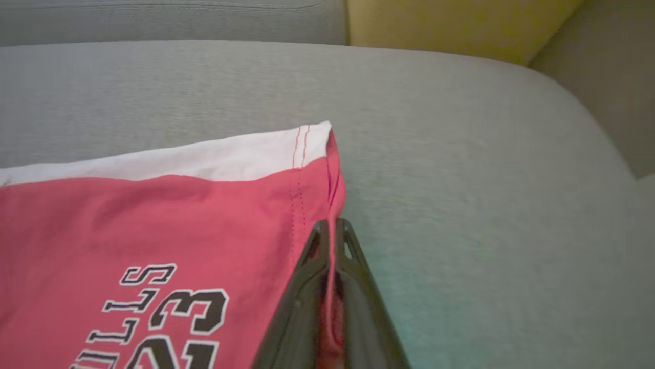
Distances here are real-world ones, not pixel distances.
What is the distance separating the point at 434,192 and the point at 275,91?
17.8cm

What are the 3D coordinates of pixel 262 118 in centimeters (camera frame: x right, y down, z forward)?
(-5.9, -6.0, 23.3)

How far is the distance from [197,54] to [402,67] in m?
0.24

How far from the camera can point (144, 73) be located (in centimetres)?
25.1

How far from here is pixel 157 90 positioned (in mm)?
238

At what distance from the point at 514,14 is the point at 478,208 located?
30.2cm

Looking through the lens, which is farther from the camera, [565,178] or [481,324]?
[565,178]

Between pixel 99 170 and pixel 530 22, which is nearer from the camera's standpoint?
pixel 99 170

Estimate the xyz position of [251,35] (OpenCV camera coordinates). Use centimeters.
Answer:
(-11.5, -22.7, 38.6)

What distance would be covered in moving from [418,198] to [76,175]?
24.9 cm

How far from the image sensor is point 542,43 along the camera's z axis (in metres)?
0.37

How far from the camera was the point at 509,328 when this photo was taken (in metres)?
0.17

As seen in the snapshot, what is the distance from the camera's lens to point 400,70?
304 mm

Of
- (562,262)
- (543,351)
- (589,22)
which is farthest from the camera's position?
(589,22)

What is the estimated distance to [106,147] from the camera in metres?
0.20

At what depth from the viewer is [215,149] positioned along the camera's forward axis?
187 millimetres

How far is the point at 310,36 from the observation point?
1.347ft

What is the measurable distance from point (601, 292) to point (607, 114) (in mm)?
247

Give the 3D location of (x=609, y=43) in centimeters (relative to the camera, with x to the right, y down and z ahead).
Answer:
(34.8, -17.4, 29.2)

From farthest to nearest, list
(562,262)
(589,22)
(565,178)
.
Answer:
(589,22), (565,178), (562,262)

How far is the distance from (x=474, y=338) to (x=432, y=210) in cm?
9.0

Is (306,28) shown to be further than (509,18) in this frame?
Yes

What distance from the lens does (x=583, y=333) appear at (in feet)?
0.57
